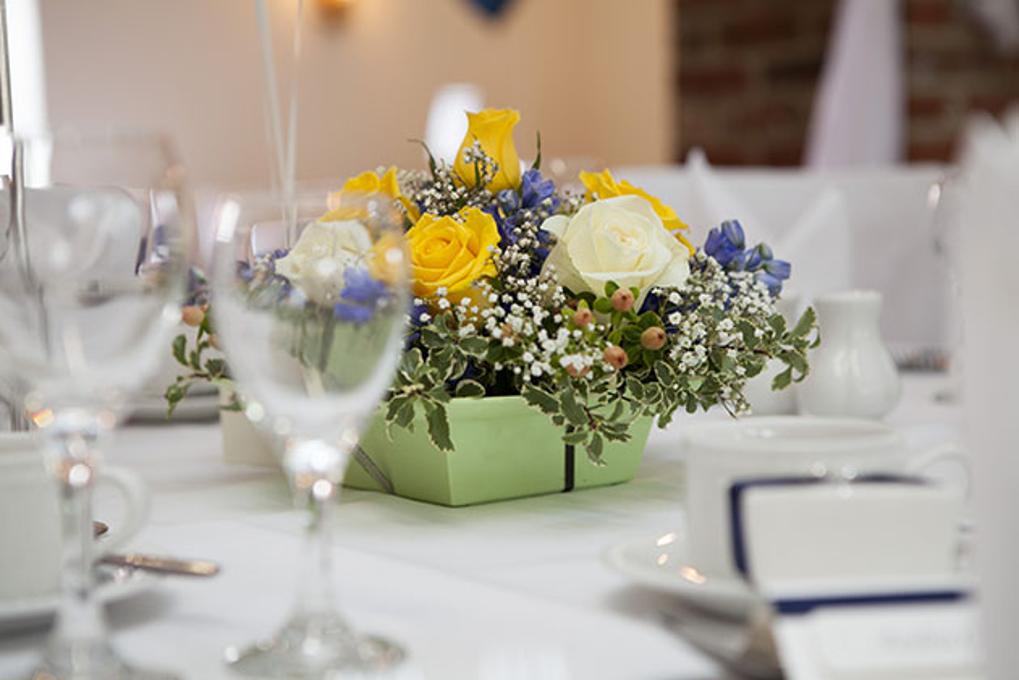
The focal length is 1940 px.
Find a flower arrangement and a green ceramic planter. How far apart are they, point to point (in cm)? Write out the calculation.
Flower arrangement: at (550, 300), depth ≈ 96.6 cm
Green ceramic planter: at (490, 455), depth ≈ 96.6 cm
Gap across the image ≈ 8.3 cm
Depth gap = 96.6 − 96.6 = 0.0 cm
Distance = √(gap across the image² + depth gap²) = √(8.3² + 0.0²) = 8.3 cm
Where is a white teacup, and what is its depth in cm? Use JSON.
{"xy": [780, 459], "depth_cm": 75.4}
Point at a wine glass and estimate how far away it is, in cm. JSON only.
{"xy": [312, 379], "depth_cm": 73.4}
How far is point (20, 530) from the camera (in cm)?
77.9
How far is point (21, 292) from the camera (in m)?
0.741
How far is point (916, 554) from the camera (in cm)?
71.6
